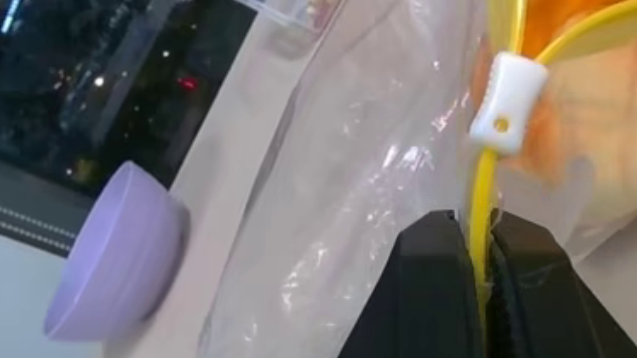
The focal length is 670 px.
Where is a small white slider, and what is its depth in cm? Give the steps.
Location: (499, 101)
Endpoints: (492, 150), (524, 58)
Span in pixels = √((524 - 492)² + (150 - 58)²) = 97 px
Real span ≈ 1.2 cm
Depth = focal length × real span / span in pixels = 670 × 1.2 / 97 = 8.3 cm
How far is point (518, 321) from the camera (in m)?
0.069
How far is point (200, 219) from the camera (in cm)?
50.7
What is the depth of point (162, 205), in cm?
45.9
